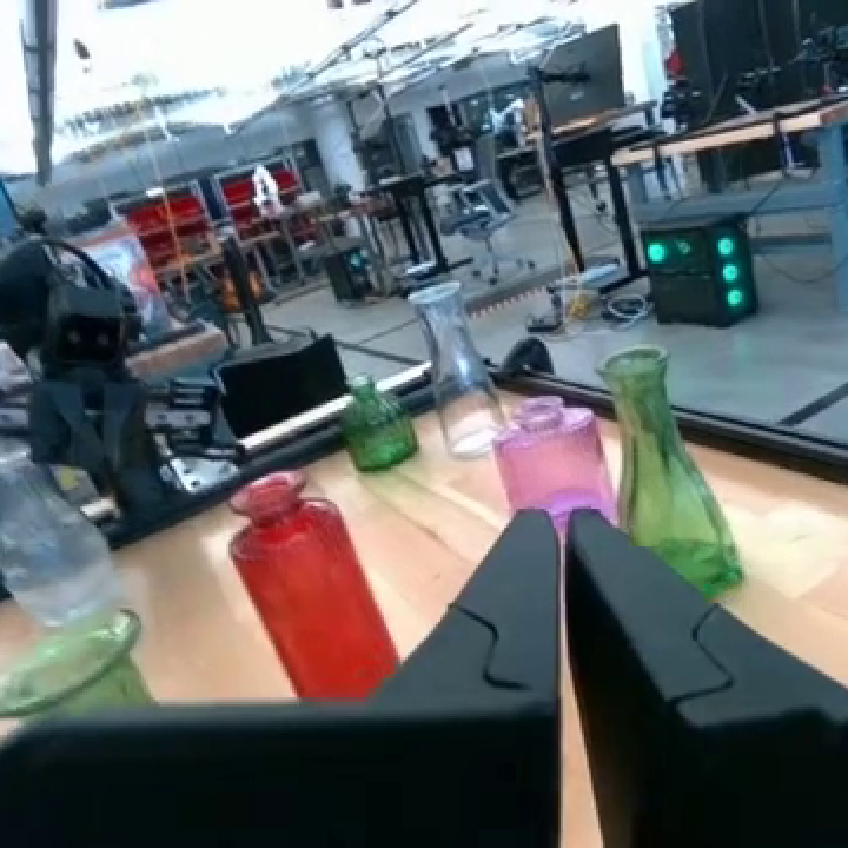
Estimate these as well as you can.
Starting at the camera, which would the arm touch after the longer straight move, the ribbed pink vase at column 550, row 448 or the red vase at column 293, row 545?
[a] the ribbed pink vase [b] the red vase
a
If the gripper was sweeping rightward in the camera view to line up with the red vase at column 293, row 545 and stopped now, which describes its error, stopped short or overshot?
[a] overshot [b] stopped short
a
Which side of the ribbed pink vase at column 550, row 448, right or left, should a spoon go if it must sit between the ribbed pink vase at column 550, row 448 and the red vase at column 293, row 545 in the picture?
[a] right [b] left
b
